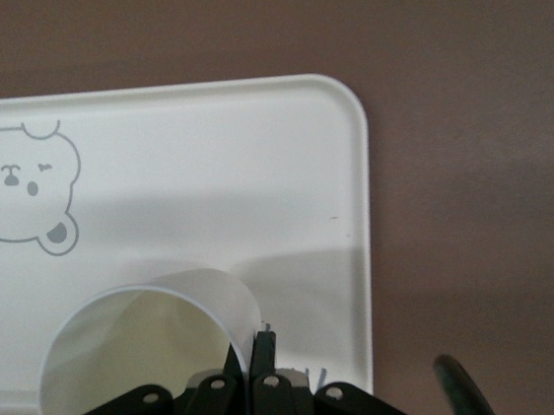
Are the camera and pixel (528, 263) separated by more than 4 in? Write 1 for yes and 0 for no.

1

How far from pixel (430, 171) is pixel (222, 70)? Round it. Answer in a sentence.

Measured in 3D, the distance from pixel (222, 70) to pixel (430, 171) is 6 in.

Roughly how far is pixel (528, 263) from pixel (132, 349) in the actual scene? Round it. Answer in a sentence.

The direct distance between pixel (528, 263) and pixel (132, 349) works out to 9 in.

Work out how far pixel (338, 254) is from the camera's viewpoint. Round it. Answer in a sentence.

Pixel (338, 254) sits 9 in from the camera.

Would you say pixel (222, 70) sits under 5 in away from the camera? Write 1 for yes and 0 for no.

0

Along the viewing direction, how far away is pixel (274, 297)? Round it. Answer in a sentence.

The camera is separated from pixel (274, 297) by 9 in.

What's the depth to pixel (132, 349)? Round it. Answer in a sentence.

The estimated depth of pixel (132, 349) from the camera is 7 in.

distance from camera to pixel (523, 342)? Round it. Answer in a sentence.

The range from the camera to pixel (523, 342) is 9 in.

